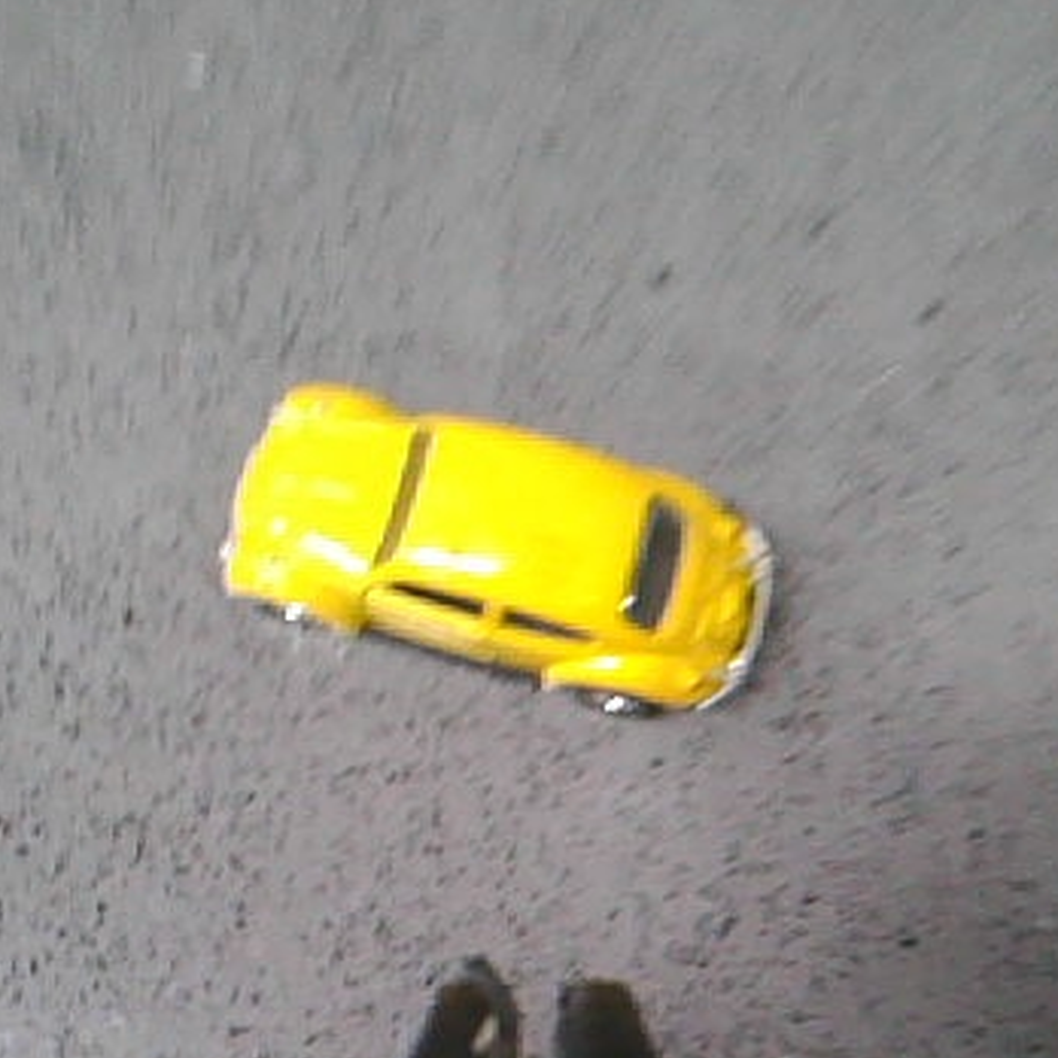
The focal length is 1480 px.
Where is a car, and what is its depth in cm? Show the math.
Location: (548, 557)
Edge pixels: (241, 475), (760, 628)
Size in pixels = √((760 - 241)² + (628 - 475)²) = 541 px
Physical size ≈ 10.8 cm
Depth = focal length · physical size / size in pixels = 1480 · 10.8 / 541 = 29.5 cm
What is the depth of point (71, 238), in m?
0.330
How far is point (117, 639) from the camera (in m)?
0.309
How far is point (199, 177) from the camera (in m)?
0.334
